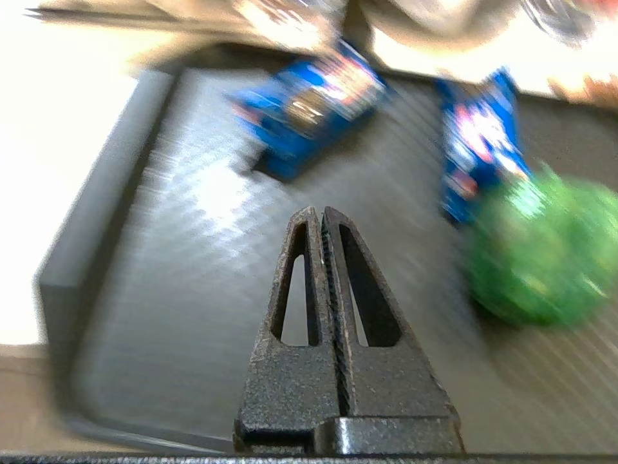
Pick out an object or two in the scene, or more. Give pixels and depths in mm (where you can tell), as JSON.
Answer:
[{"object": "green bell pepper", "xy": [546, 254], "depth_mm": 224}, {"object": "dark grey tray", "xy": [181, 278]}]

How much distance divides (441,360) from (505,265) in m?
0.068

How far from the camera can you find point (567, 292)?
0.720 ft

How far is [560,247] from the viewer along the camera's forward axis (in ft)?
0.738

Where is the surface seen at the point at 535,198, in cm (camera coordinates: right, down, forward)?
(12.4, -1.9, 23.5)

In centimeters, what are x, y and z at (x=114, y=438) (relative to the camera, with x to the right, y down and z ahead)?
(-10.2, 10.8, 21.1)

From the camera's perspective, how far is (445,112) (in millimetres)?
339

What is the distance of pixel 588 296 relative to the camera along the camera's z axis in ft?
0.719

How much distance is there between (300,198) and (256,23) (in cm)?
17.9

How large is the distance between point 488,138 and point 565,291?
12.5 centimetres

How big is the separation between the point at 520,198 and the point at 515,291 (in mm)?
52

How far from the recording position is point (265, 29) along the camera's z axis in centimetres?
35.9

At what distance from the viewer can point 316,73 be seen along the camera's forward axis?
0.299 metres

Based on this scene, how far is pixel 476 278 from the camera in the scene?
25.7 centimetres

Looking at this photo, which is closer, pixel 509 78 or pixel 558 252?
pixel 558 252

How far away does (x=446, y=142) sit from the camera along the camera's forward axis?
0.327 m
